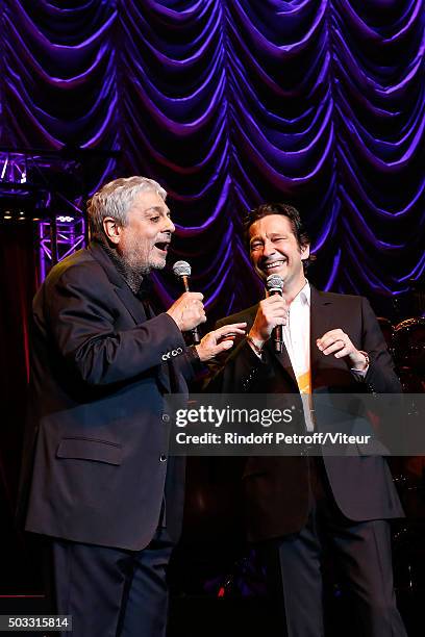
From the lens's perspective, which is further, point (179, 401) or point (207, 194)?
point (207, 194)

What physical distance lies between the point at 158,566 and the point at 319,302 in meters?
0.97

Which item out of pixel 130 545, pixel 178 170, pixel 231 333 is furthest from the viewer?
pixel 178 170

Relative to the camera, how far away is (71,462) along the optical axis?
87.2 inches

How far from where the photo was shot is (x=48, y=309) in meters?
2.38

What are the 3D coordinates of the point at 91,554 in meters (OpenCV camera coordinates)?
(-0.31, 0.60, 2.21)

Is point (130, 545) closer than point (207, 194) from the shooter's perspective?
Yes

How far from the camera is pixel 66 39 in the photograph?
235 inches

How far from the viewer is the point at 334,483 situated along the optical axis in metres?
2.53

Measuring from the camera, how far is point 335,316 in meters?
2.76

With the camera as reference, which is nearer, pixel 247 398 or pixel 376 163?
pixel 247 398

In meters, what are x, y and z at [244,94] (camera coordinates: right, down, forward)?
(0.24, -1.66, 6.40)

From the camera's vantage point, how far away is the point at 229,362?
2.76 metres

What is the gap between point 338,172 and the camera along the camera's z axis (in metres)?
6.53

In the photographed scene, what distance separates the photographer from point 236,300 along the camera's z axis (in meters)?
6.25

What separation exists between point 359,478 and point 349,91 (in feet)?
15.1

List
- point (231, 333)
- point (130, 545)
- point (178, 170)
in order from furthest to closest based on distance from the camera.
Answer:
1. point (178, 170)
2. point (231, 333)
3. point (130, 545)

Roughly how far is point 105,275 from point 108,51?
4.05m

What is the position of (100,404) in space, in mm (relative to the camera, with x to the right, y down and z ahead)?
(-298, 229, 2299)

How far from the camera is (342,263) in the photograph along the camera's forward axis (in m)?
6.46

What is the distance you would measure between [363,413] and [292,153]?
13.3ft

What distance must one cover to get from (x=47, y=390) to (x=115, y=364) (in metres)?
0.24

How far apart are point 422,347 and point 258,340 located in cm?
292
